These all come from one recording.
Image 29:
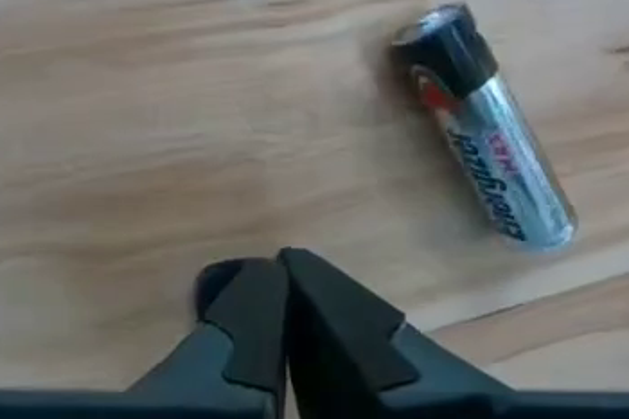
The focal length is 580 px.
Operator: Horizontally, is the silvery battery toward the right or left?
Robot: right
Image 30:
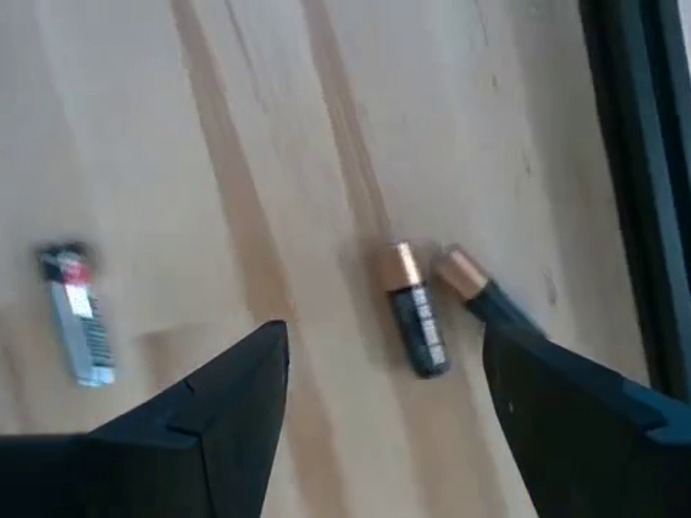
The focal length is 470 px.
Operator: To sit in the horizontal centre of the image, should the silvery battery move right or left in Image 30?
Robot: right
